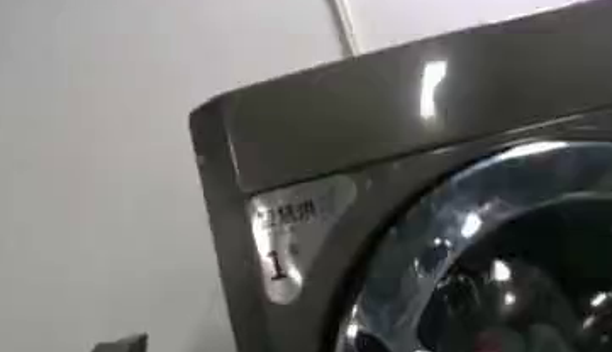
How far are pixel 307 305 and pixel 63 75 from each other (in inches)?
51.34

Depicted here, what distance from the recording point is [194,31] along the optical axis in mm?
1670

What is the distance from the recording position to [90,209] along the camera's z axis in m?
1.457

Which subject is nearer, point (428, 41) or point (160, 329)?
point (428, 41)

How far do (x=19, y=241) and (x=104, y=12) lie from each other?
2.455 ft

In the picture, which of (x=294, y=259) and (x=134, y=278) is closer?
(x=294, y=259)

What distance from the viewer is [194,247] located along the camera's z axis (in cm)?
142.7

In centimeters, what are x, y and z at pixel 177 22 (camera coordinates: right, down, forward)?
(-39.3, -46.2, 168.1)

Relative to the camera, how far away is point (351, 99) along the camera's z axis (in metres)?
0.672

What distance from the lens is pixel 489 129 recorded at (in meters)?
0.667

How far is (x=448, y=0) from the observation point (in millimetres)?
1742

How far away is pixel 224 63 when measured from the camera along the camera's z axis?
1634 mm

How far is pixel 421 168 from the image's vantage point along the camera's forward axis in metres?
0.646

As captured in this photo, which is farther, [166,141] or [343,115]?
[166,141]

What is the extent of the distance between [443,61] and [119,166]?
1.063m

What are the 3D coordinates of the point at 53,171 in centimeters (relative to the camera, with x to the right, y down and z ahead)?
(-71.0, -1.3, 149.2)

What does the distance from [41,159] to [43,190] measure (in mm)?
94

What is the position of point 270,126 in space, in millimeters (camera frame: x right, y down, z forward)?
(-44, -58, 664)

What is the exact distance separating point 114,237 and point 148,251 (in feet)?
0.335

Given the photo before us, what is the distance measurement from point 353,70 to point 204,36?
108.7cm

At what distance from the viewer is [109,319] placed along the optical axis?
1352 mm
